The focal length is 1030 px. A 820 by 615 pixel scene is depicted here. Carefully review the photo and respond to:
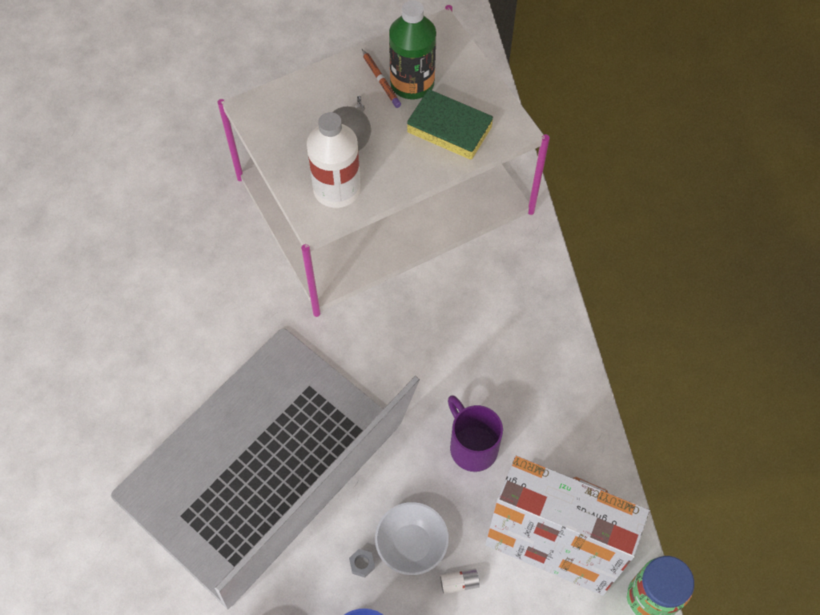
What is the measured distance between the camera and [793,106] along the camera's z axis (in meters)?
2.813

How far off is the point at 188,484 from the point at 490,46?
938 mm

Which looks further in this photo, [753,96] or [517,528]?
[753,96]

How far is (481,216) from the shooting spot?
1674 millimetres

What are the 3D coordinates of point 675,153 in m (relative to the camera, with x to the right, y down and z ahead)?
(0.704, -0.409, 2.742)

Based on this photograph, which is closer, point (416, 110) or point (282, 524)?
point (282, 524)

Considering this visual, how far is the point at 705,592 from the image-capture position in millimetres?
2217

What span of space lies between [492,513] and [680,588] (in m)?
0.282

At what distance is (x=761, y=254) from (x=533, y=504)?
158.5 cm

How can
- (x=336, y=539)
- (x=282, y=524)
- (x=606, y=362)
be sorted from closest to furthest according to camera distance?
(x=282, y=524)
(x=336, y=539)
(x=606, y=362)

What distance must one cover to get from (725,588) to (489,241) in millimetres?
1052

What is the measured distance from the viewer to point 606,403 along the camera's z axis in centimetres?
154.2

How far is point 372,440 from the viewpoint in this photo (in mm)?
1368

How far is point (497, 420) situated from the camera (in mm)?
1448

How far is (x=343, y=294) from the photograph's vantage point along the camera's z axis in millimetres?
1608

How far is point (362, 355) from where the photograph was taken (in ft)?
5.178

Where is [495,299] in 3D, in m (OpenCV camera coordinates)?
(0.134, -0.013, 1.623)

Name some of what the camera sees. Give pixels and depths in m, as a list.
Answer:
- jar [661, 587]: 1.309 m
- bottle [412, 52]: 1.456 m
